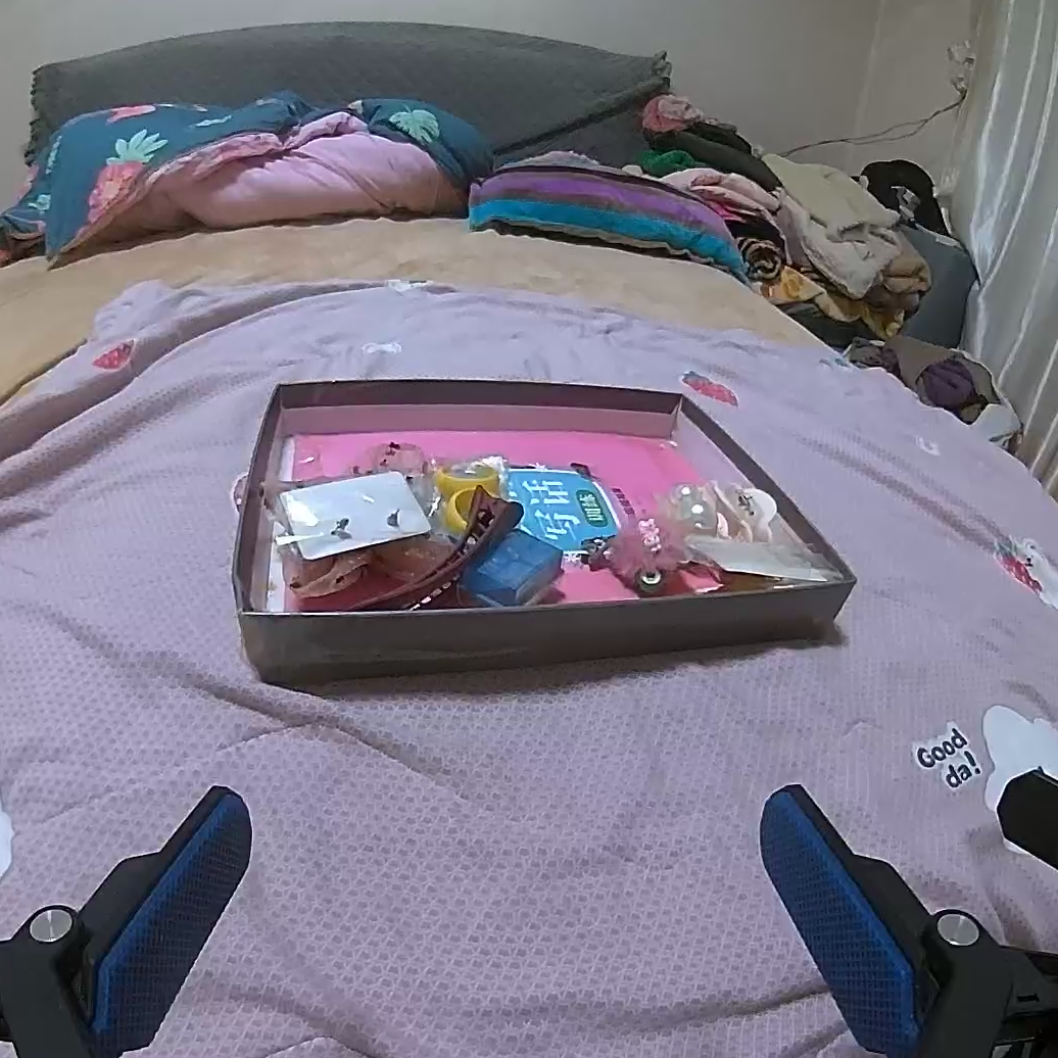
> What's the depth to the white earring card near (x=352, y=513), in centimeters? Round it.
28 cm
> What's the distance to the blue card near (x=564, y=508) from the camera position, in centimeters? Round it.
37 cm
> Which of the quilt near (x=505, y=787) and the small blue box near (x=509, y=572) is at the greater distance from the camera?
the small blue box
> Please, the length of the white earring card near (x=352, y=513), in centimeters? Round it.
7 cm
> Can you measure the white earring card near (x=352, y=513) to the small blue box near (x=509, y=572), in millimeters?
77 mm
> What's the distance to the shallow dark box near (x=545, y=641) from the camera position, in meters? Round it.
0.26 m
